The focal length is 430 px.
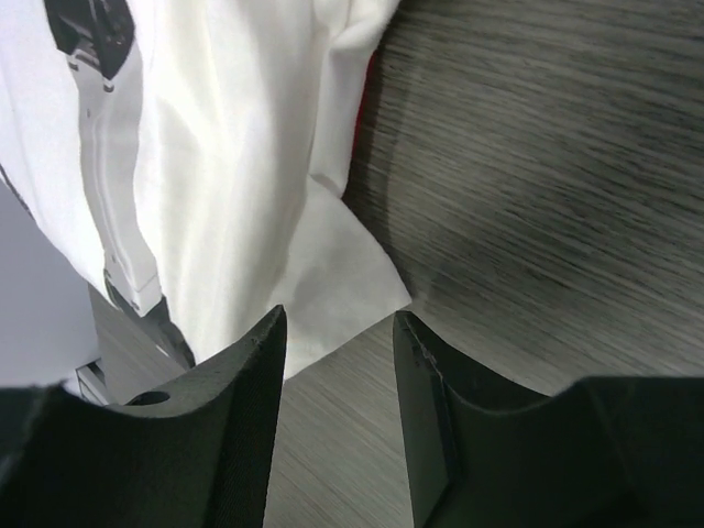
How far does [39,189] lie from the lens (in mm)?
205

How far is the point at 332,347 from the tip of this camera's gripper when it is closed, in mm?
16

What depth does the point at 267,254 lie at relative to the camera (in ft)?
0.458

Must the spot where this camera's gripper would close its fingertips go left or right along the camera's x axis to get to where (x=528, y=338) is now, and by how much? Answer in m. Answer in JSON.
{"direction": "right", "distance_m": 0.058}

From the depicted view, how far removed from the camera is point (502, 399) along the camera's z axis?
0.073 m

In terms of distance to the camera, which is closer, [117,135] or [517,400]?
[517,400]

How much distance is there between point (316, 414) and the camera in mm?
222

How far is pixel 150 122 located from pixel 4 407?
0.134 metres

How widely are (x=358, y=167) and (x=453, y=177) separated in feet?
0.121

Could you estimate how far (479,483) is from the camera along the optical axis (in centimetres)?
6.1

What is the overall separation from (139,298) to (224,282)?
0.056 m

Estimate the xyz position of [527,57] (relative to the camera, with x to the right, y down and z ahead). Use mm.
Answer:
(44, -53, 108)

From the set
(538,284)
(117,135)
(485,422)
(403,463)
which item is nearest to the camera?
(485,422)

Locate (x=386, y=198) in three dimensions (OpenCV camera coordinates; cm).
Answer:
(1.2, -2.3, 15.0)

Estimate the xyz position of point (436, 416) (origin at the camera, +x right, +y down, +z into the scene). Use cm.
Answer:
(1.6, 2.8, 8.1)

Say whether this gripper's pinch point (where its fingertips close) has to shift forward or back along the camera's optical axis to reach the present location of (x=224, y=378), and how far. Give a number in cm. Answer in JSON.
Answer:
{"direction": "back", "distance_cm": 6.2}

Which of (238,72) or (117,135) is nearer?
(238,72)

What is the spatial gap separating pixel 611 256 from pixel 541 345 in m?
0.035

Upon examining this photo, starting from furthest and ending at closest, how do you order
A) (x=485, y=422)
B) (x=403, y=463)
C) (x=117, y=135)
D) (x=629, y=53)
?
1. (x=403, y=463)
2. (x=117, y=135)
3. (x=629, y=53)
4. (x=485, y=422)

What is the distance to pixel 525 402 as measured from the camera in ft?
0.232

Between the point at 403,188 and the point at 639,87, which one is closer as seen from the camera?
the point at 639,87

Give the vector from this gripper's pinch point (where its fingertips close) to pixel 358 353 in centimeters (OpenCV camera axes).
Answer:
(0.5, 1.9, 3.8)

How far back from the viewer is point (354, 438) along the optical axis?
0.209m

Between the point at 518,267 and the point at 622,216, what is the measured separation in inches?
1.22

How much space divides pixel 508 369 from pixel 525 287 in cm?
3.1

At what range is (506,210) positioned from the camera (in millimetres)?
125

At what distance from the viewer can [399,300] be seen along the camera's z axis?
158mm
